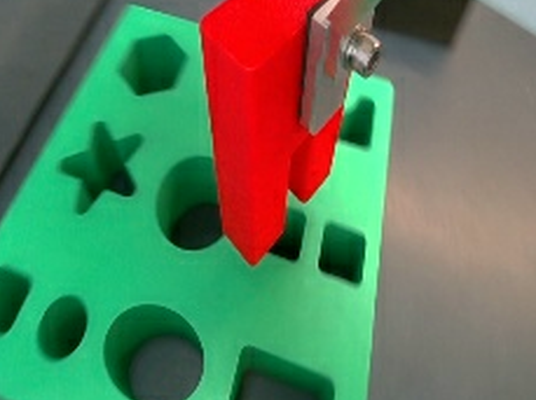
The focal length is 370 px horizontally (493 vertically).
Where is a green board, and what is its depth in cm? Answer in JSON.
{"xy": [97, 260], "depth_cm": 21.9}
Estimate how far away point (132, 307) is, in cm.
20.8
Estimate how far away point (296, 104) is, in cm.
14.1
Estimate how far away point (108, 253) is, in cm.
22.1
